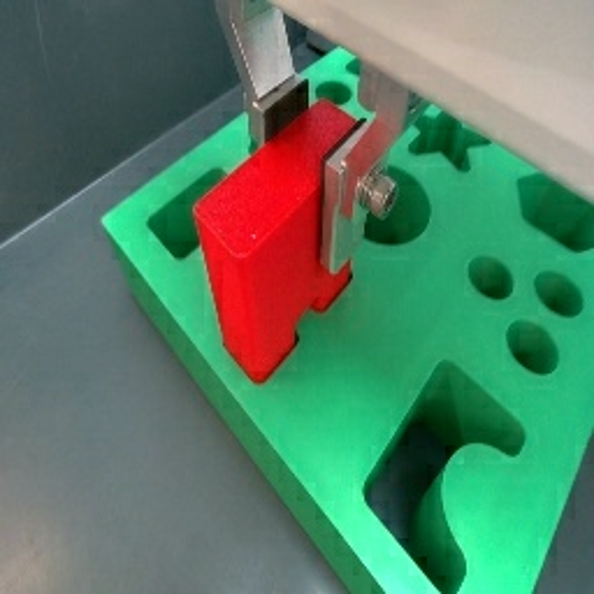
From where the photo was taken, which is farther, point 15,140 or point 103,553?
point 15,140

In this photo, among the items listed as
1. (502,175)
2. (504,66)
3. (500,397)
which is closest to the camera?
(504,66)

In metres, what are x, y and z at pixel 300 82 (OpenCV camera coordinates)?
(0.004, -0.058, 0.131)

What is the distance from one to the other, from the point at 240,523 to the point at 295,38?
367 mm

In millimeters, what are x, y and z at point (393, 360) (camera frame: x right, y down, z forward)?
(45, 21, 158)

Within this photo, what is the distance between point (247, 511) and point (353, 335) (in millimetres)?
84

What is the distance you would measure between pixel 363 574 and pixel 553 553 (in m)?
0.104

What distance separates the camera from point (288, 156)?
12.8cm

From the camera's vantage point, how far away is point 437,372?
0.161m

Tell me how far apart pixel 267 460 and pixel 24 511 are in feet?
0.417

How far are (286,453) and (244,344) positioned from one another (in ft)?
0.117

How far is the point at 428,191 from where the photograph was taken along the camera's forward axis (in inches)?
8.25

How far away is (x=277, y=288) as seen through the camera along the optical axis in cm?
13.2

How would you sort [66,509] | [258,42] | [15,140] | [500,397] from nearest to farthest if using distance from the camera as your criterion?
[258,42], [500,397], [66,509], [15,140]

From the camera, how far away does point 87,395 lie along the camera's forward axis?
8.16 inches

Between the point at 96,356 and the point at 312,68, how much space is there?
0.711 feet

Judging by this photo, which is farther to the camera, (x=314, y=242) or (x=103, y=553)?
(x=103, y=553)

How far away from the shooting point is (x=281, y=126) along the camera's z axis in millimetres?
133

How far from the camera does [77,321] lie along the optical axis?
231 millimetres

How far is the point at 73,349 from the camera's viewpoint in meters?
0.222

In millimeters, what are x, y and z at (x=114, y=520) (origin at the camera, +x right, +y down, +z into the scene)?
(-86, 82, 176)

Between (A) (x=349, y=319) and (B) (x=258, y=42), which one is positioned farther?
(A) (x=349, y=319)

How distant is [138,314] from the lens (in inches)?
9.19
